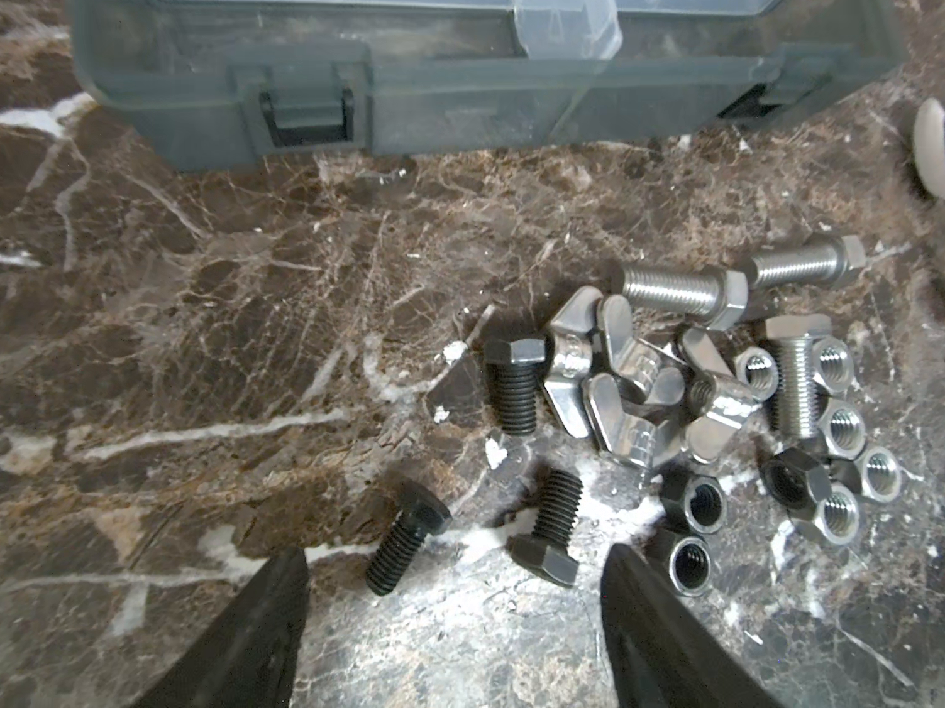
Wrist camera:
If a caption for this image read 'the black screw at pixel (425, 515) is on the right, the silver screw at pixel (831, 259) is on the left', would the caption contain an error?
Yes

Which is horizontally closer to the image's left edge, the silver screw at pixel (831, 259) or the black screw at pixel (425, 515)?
The black screw

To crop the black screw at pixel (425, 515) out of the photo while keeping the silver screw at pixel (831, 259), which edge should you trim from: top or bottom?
Bottom

